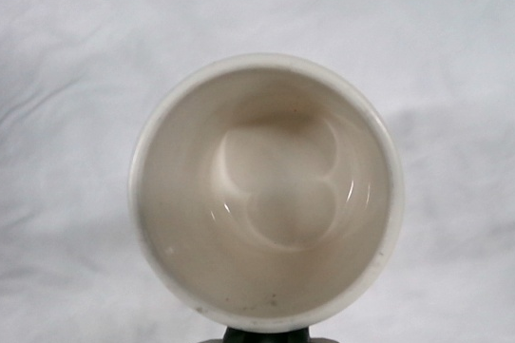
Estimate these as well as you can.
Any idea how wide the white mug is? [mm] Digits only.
94

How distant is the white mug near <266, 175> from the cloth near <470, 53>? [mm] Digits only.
208

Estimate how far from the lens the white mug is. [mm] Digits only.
195

